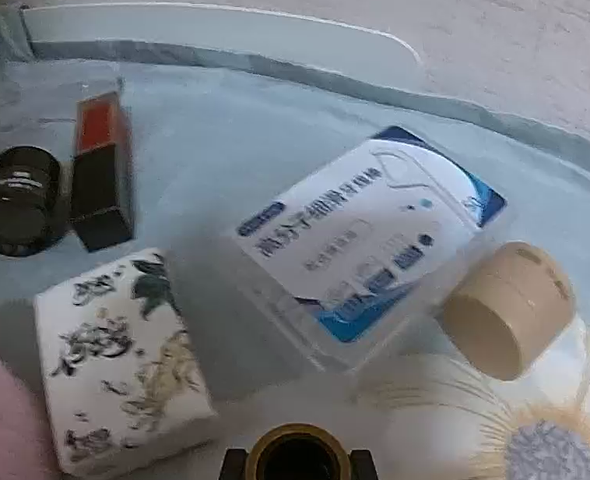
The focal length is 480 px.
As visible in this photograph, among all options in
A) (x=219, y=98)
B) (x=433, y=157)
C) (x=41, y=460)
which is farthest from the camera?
(x=219, y=98)

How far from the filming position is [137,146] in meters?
0.209

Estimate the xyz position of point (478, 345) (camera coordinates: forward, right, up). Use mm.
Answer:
(139, 57, -31)

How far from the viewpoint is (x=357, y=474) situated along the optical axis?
0.324 feet

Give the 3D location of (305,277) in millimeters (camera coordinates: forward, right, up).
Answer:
(134, 3, -11)

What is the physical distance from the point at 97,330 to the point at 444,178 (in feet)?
0.392

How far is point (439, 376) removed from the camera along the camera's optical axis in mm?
141

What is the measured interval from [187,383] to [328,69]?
15.6 centimetres

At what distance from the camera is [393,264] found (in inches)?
5.34

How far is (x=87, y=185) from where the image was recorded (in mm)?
176

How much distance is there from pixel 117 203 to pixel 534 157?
173 millimetres

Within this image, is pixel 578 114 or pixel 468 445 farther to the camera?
pixel 578 114

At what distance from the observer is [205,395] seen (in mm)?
126

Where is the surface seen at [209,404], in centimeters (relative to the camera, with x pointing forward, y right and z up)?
(12.6, -2.4, -4.5)

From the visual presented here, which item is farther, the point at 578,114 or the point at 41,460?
the point at 578,114

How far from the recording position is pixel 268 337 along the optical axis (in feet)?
0.495

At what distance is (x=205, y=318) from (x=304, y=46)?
13.5 cm

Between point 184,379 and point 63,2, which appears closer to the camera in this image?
point 184,379

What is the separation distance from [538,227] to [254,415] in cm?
12.9

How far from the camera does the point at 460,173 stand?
0.152m

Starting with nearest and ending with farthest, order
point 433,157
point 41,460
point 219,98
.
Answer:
1. point 41,460
2. point 433,157
3. point 219,98

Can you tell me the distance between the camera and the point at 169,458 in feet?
0.422

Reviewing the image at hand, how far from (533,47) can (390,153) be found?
83mm
